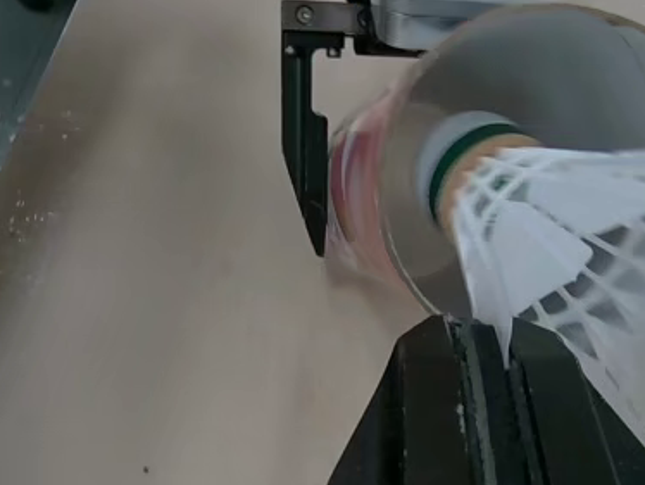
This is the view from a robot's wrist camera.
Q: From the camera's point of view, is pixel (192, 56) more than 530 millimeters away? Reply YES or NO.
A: NO
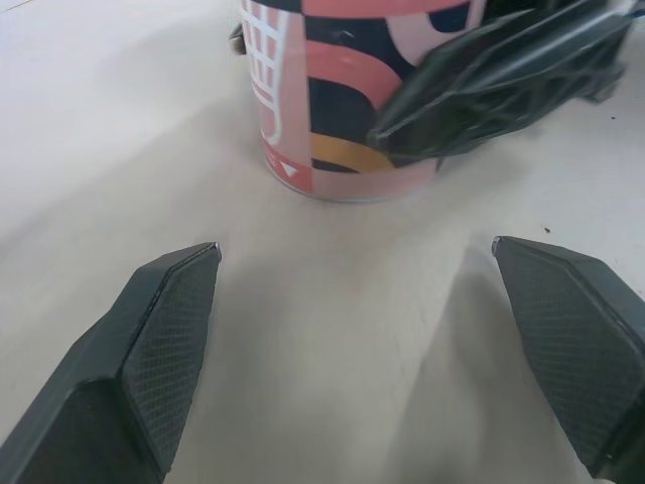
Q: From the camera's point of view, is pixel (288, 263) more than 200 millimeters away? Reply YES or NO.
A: NO
